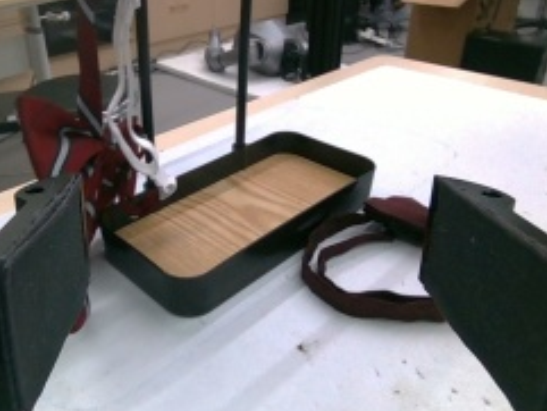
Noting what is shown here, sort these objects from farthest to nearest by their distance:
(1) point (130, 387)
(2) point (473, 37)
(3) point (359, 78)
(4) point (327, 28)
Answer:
(2) point (473, 37)
(4) point (327, 28)
(3) point (359, 78)
(1) point (130, 387)

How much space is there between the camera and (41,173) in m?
0.21

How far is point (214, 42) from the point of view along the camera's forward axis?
2.69 meters

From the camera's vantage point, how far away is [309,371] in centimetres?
25.7

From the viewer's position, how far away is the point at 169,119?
2089mm

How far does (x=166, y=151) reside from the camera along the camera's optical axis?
461 mm

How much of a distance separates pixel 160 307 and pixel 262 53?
92.12 inches

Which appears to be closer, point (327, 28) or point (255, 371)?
point (255, 371)

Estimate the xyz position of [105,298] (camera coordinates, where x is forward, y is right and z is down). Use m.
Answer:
(0.288, -0.102, 0.056)

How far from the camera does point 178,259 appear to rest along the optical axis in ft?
1.01

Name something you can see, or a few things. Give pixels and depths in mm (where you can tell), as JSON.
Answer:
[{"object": "dark red bow tie", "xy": [80, 151]}, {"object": "wooden-floored tray", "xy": [237, 212], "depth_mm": 359}]

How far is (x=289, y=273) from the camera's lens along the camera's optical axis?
12.54 inches

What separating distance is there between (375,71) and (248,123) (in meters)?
0.25

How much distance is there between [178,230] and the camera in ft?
1.10

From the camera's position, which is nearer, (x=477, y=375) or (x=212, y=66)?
(x=477, y=375)

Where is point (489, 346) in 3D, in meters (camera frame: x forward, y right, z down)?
(0.089, 0.035, 0.023)

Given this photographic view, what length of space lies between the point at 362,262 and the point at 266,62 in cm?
230.5

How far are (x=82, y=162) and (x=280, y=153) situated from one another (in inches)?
9.01
